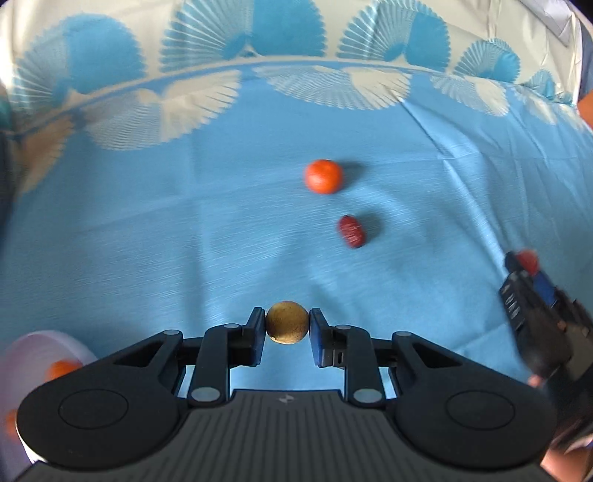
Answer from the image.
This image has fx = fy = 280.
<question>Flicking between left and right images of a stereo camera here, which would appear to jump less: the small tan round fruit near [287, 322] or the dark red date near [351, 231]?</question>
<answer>the dark red date</answer>
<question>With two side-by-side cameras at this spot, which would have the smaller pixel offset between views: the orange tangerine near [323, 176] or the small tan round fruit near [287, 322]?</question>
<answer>the orange tangerine</answer>
